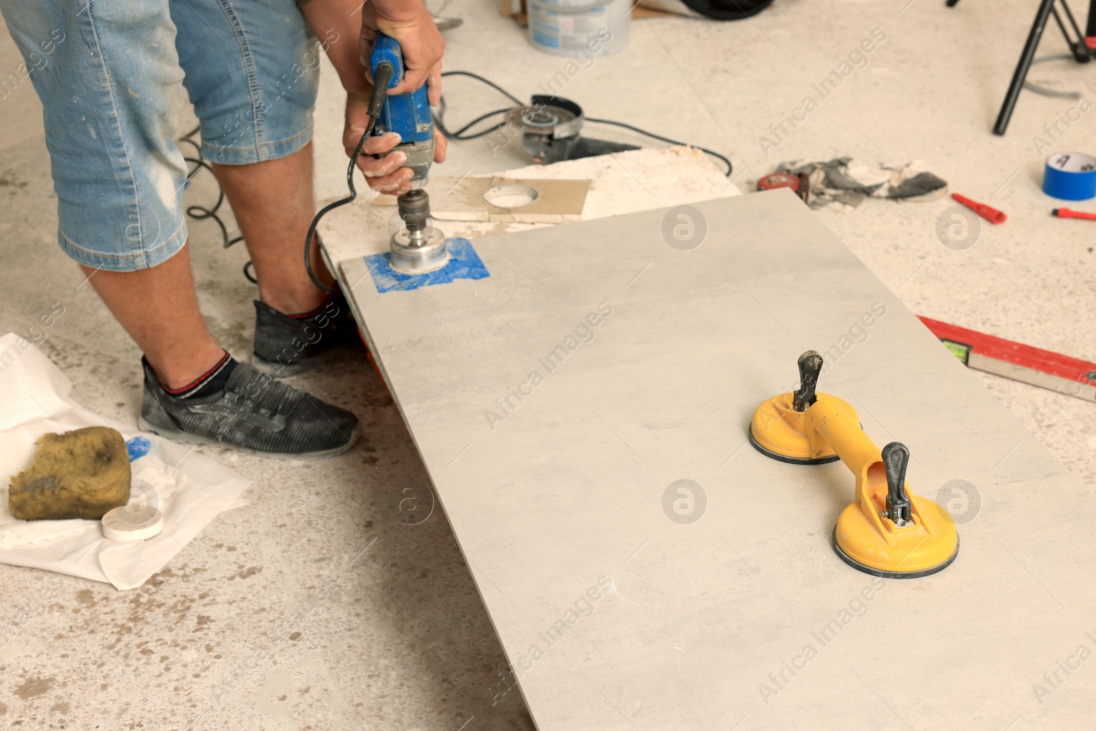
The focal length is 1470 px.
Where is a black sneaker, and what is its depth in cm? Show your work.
Position in the image: (250, 416)
Edges: (142, 405), (357, 429)
Size in pixels = √((357 − 142)² + (429 − 405)²) = 216 px
Real size ≈ 28.4 cm
Distance from the camera = focal length × real size ÷ size in pixels = 1470 × 28.4 ÷ 216 = 193.3 cm
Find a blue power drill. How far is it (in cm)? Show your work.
Position in the image: (419, 153)
Edges: (392, 38), (397, 268)
Size in pixels = √((397 − 392)² + (268 − 38)²) = 230 px
Real size ≈ 28.6 cm
Distance from the camera = focal length × real size ÷ size in pixels = 1470 × 28.6 ÷ 230 = 182.8 cm
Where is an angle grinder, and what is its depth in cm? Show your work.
Position in the image: (557, 131)
Edges: (509, 114), (637, 149)
Size in pixels = √((637 − 509)² + (149 − 114)²) = 133 px
Real size ≈ 22.1 cm
Distance from the camera = focal length × real size ÷ size in pixels = 1470 × 22.1 ÷ 133 = 244.3 cm
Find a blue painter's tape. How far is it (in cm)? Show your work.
Position in the image: (442, 275)
Edges: (372, 277), (482, 262)
Size in pixels = √((482 − 372)² + (277 − 262)²) = 111 px
Real size ≈ 14.4 cm
Distance from the camera = focal length × real size ÷ size in pixels = 1470 × 14.4 ÷ 111 = 190.7 cm
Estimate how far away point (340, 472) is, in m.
1.923
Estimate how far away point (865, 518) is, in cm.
150.3
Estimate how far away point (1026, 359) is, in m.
1.995
